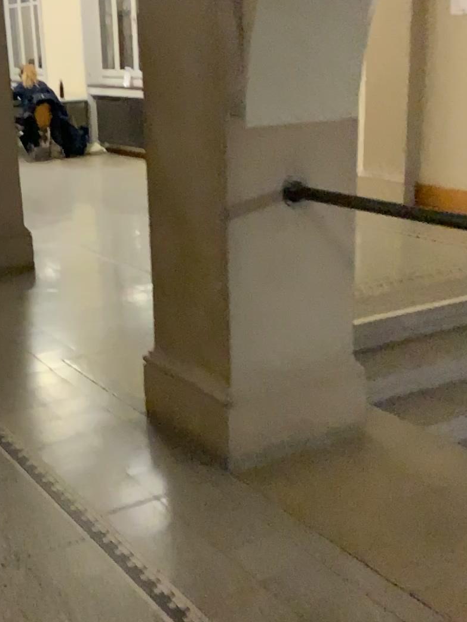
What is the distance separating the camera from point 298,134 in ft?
10.2

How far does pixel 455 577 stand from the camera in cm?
258

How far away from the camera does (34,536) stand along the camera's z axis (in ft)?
9.26

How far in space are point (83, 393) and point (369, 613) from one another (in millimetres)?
1887

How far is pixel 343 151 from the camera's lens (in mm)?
3279

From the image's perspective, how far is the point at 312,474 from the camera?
10.6ft

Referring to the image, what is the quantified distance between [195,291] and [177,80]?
703mm

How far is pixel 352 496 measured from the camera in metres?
3.05

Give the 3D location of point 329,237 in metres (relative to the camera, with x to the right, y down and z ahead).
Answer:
(0.33, -0.26, 3.31)

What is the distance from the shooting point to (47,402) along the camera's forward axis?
3.87m

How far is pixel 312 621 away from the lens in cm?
238

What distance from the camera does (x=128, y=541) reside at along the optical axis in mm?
2785

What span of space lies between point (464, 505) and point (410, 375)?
1.81 meters

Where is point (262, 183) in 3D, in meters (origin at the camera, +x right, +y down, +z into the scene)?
(0.09, -0.42, 3.11)

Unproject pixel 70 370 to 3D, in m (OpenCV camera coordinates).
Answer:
(-0.73, 0.27, 4.24)
